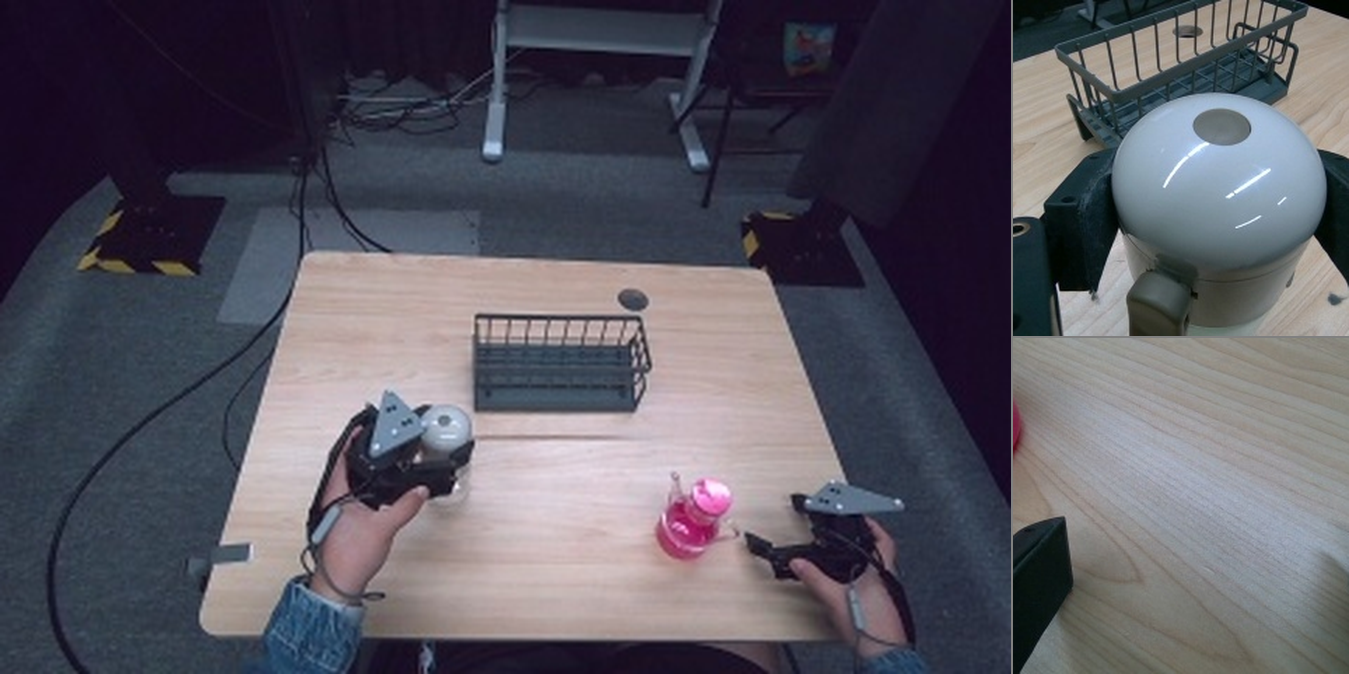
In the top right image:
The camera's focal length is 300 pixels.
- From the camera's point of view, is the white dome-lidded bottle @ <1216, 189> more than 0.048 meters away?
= yes
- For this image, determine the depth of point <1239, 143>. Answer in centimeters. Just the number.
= 8.0
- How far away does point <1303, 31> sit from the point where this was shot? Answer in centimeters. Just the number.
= 49.3
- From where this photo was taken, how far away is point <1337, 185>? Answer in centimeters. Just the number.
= 8.3
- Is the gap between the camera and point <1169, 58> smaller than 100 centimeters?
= yes
